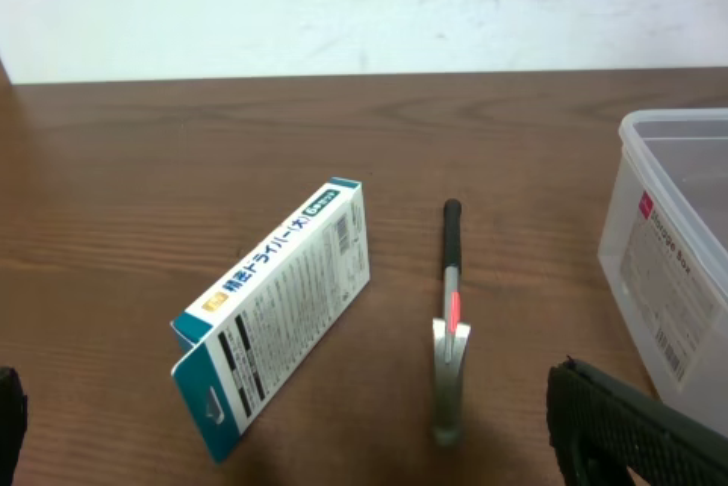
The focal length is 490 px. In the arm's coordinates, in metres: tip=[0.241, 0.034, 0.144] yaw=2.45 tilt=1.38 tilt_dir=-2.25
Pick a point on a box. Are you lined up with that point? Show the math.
Box: at (250, 327)
Spot straight below the gripper: below the image
Gap right in the image ≈ -0.032 m
Gap up in the image ≈ 0.097 m
Image right, in the arm's axes = (cos(yaw), sin(yaw)) = (cos(2.45), sin(2.45)) = (-0.770, 0.638)
Image up, in the arm's axes = (-sin(yaw), cos(yaw)) = (-0.638, -0.770)
Move = gap right × image right + gap up × image up = -0.032 × (-0.770, 0.638) + 0.097 × (-0.638, -0.770) = (-0.037, -0.095) m
Goal = tip + move = (0.241, 0.034) + (-0.037, -0.095) = (0.204, -0.061) m
Length of the move = √((-0.037)² + (-0.095)²) = 0.102 m
Lined up (within 0.02 m)? 0.102 ≥ 0.02, so no
